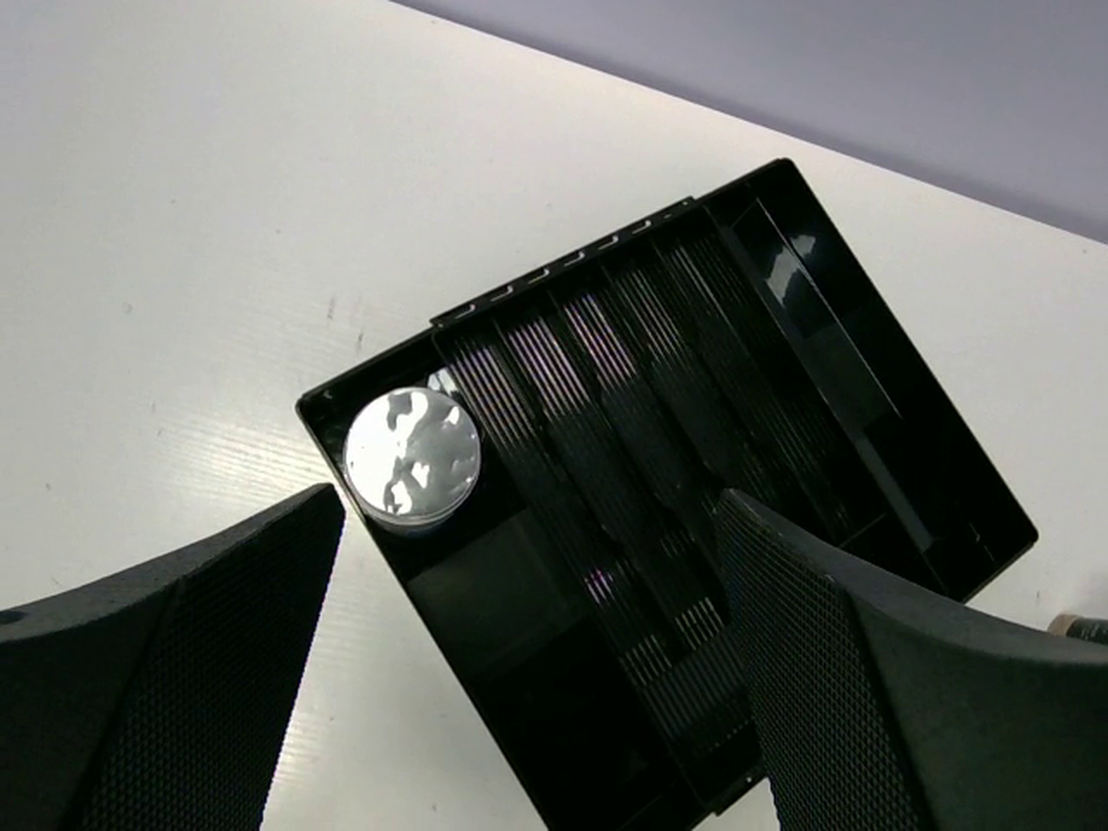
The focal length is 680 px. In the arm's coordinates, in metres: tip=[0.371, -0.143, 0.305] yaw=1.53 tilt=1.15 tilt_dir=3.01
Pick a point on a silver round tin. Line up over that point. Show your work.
Silver round tin: pixel (412, 442)
Where the gripper would land: (447, 565)
Gap right in the picture ≈ -0.025 m
Gap up in the picture ≈ 0.043 m
Picture right, in the arm's axes = (cos(yaw), sin(yaw)) = (cos(1.53), sin(1.53)) = (0.041, 0.999)
Picture up, in the arm's axes = (-sin(yaw), cos(yaw)) = (-0.999, 0.041)
Move = gap right * picture right + gap up * picture up = -0.025 * (0.041, 0.999) + 0.043 * (-0.999, 0.041) = (-0.044, -0.023) m
Target = tip + move = (0.371, -0.143) + (-0.044, -0.023) = (0.327, -0.166) m
Distance to move = sqrt((-0.044)^2 + (-0.023)^2) = 0.050 m
Already lined up (within 0.02 m)? 0.050 >= 0.02, so no
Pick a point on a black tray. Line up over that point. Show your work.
Black tray: pixel (714, 347)
Where the gripper would land: (447, 565)
Gap right in the picture ≈ 0.182 m
Gap up in the picture ≈ 0.158 m
Picture right, in the arm's axes = (cos(yaw), sin(yaw)) = (cos(1.53), sin(1.53)) = (0.041, 0.999)
Picture up, in the arm's axes = (-sin(yaw), cos(yaw)) = (-0.999, 0.041)
Move = gap right * picture right + gap up * picture up = 0.182 * (0.041, 0.999) + 0.158 * (-0.999, 0.041) = (-0.150, 0.188) m
Target = tip + move = (0.371, -0.143) + (-0.150, 0.188) = (0.221, 0.045) m
Distance to move = sqrt((-0.150)^2 + 0.188^2) = 0.241 m
Already lined up (within 0.02 m)? 0.241 >= 0.02, so no
